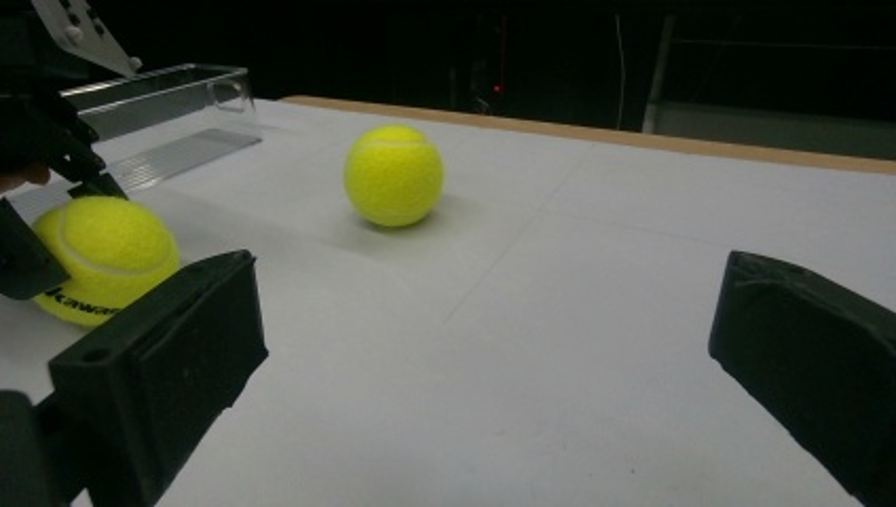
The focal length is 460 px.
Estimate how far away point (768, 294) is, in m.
0.076
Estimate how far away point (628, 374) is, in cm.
19.9
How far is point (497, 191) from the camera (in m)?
0.357
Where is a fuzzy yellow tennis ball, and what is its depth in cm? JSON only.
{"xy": [394, 176], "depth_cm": 27.8}
